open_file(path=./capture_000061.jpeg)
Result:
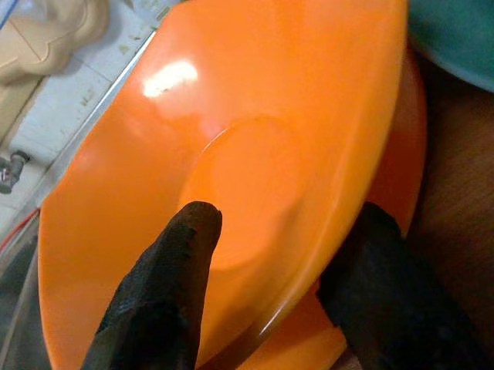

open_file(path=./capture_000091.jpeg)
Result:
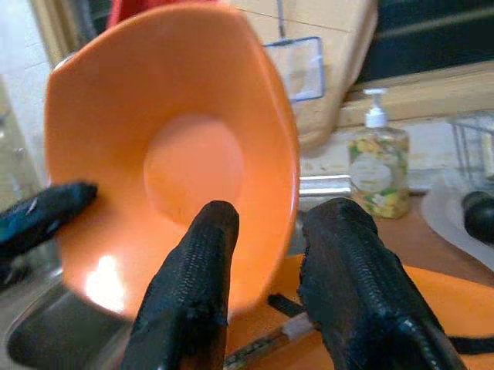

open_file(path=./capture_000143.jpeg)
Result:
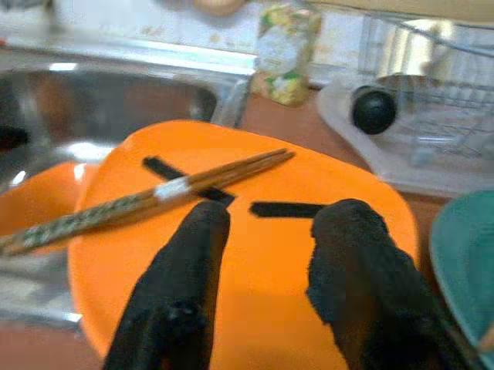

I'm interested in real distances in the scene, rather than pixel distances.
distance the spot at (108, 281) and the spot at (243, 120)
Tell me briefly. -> Roughly 11 inches in a straight line.
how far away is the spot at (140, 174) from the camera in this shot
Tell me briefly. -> Roughly 10 inches.
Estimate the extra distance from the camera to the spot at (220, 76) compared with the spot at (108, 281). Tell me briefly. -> Estimated 14 inches.
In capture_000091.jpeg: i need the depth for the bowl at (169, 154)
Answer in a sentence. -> It's about 10 inches away.
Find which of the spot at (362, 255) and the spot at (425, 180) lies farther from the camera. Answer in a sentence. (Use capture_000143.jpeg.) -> That's the spot at (425, 180).
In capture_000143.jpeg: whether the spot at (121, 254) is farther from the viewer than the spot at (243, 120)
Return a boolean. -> False
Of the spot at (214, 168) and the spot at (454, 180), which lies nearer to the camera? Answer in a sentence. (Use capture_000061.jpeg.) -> The spot at (454, 180) sits closer.
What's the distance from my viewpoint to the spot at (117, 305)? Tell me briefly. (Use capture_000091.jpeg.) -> Roughly 8 inches from the viewpoint.
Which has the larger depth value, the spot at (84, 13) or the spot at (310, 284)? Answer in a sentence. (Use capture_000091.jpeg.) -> The more distant is the spot at (84, 13).
